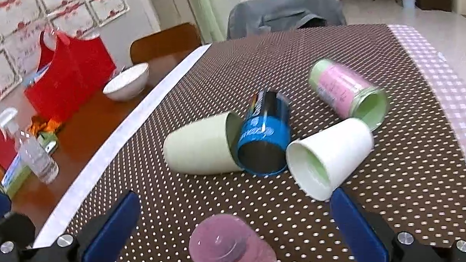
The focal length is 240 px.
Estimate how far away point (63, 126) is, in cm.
73.4
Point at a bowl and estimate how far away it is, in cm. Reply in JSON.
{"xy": [127, 85], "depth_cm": 63.7}
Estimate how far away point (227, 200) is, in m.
0.291
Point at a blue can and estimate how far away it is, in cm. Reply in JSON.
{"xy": [264, 136], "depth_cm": 27.1}
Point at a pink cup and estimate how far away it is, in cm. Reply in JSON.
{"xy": [226, 249], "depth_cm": 16.7}
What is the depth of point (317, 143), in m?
0.228
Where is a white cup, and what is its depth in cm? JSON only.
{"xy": [322, 160], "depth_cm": 21.3}
